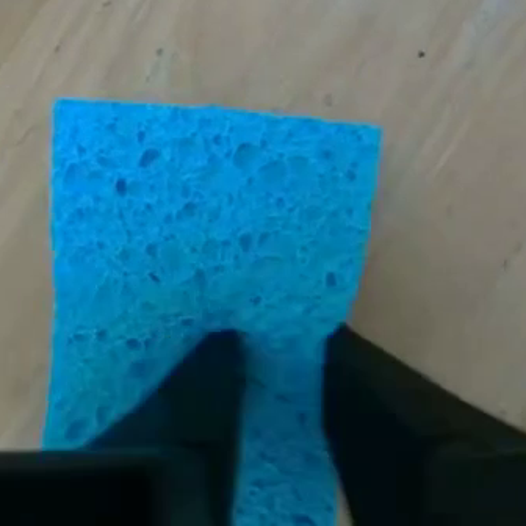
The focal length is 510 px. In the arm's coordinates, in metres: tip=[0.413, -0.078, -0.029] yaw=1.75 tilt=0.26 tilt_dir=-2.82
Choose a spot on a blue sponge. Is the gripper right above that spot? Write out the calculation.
Blue sponge: pixel (207, 260)
Spot straight below the gripper: (271, 337)
Offset right in the picture ≈ -0.013 m
Offset up in the picture ≈ 0.019 m
Picture right, in the arm's axes = (cos(yaw), sin(yaw)) = (cos(1.75), sin(1.75)) = (-0.178, 0.984)
Picture up, in the arm's axes = (-sin(yaw), cos(yaw)) = (-0.984, -0.178)
Move = offset right × picture right + offset up × picture up = -0.013 × (-0.178, 0.984) + 0.019 × (-0.984, -0.178) = (-0.016, -0.016) m
New position = tip + move = (0.413, -0.078) + (-0.016, -0.016) = (0.397, -0.094) m
Length of the move = √((-0.016)² + (-0.016)²) = 0.023 m
Lined up (within 0.02 m)? 0.023 ≥ 0.02, so no
